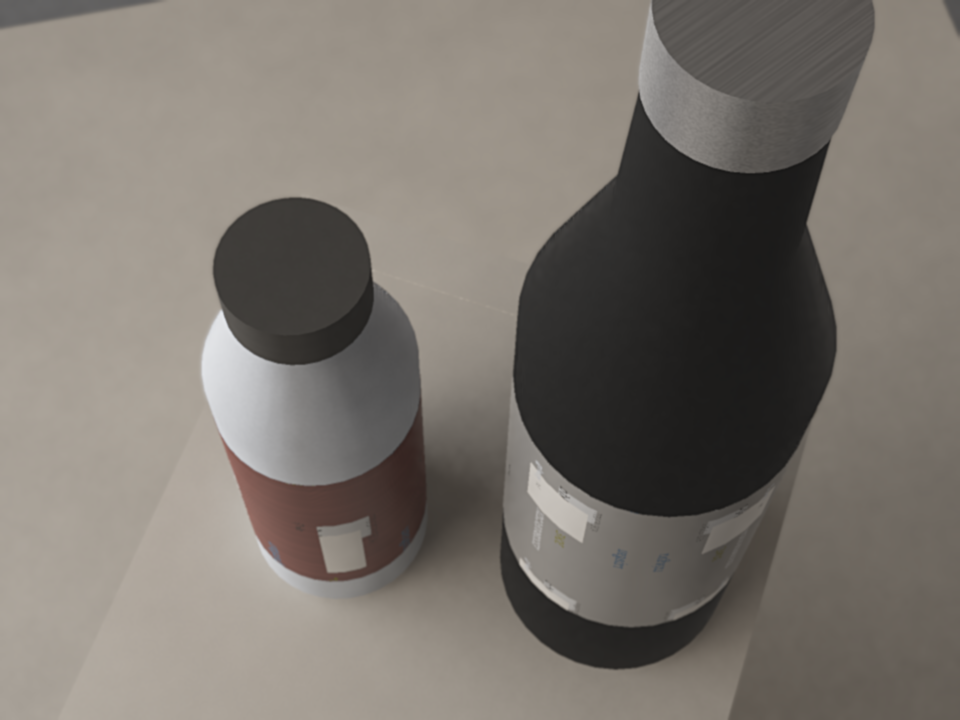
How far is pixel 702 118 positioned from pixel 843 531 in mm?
661

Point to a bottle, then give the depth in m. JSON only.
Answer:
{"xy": [317, 399], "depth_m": 0.315}

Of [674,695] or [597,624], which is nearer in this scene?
[597,624]

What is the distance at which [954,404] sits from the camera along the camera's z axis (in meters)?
0.873

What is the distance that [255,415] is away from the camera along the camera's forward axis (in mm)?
321

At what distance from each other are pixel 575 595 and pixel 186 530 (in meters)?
0.118

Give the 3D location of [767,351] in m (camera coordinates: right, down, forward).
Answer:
(0.048, -0.001, 0.265)

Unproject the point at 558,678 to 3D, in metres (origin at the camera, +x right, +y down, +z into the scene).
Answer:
(0.020, 0.082, 0.405)

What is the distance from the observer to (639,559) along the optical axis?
12.85 inches

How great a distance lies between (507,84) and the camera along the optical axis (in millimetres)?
962

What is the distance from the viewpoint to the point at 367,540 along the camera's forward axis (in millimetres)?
378

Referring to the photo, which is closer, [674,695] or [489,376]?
[674,695]

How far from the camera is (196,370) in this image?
2.876ft

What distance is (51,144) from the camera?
3.083 ft

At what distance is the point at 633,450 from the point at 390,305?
73mm

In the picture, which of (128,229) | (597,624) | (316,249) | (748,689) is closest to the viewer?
(316,249)

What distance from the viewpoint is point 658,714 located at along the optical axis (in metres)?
0.402
